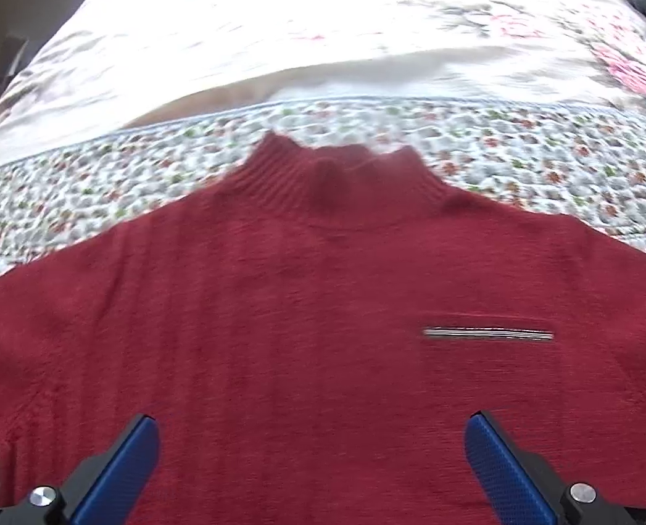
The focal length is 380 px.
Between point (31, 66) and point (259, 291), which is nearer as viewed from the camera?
point (259, 291)

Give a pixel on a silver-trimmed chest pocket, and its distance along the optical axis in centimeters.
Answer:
(487, 332), 20.7 centimeters

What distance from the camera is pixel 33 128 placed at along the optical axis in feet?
1.35

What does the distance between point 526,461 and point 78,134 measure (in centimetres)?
50.6

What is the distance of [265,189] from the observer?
10.73 inches

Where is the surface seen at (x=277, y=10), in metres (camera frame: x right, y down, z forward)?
(-0.063, -0.380, 0.472)

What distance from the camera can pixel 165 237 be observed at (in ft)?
0.86

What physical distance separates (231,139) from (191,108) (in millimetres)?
80

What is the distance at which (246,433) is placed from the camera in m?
0.18

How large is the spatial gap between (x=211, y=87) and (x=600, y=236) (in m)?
0.39

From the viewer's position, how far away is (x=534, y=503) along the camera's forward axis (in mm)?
61

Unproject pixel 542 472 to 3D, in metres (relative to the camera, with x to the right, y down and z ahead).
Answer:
(0.054, 0.049, 0.069)

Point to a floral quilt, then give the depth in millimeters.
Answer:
(561, 144), 295 millimeters

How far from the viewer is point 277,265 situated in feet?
0.79

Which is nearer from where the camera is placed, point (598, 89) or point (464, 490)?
point (464, 490)

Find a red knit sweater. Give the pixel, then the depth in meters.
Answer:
(314, 379), 0.199 meters

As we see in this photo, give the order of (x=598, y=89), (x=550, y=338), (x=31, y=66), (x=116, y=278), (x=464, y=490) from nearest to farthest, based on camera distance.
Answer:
(x=464, y=490)
(x=550, y=338)
(x=116, y=278)
(x=598, y=89)
(x=31, y=66)

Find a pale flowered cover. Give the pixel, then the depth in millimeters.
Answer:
(314, 21), 440 millimeters

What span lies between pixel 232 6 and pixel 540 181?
527 mm

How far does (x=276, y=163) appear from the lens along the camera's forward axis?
0.28 meters

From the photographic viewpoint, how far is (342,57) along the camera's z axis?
0.38 meters
